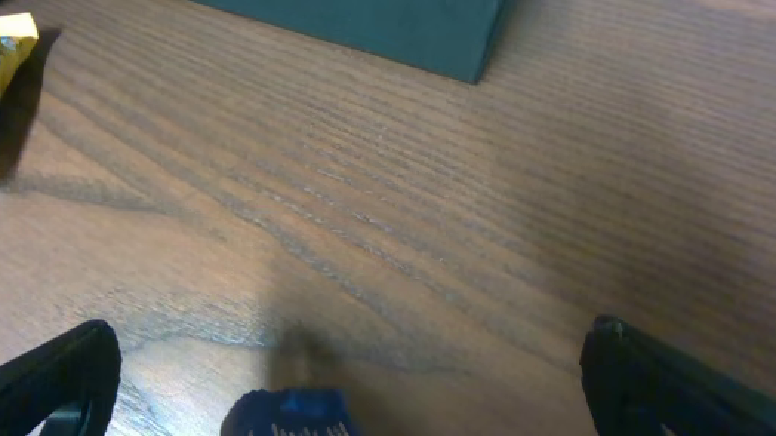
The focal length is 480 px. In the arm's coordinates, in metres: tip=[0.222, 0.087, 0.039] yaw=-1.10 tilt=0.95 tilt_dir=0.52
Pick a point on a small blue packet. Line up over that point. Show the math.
Small blue packet: pixel (293, 417)
Spot straight below the gripper: (358, 386)
Gap right in the picture ≈ -0.016 m
Gap up in the picture ≈ -0.009 m
Picture right, in the arm's axes = (cos(yaw), sin(yaw)) = (cos(-1.10), sin(-1.10)) = (0.454, -0.891)
Picture up, in the arm's axes = (-sin(yaw), cos(yaw)) = (0.891, 0.454)
Move = gap right · picture right + gap up · picture up = -0.016 · (0.454, -0.891) + (-0.009) · (0.891, 0.454) = (-0.015, 0.010) m
Target = tip + move = (0.222, 0.087) + (-0.015, 0.010) = (0.207, 0.097) m
Length of the move = √((-0.015)² + 0.010²) = 0.018 m
Lined up before moving (within 0.02 m)? 0.018 < 0.02, so yes
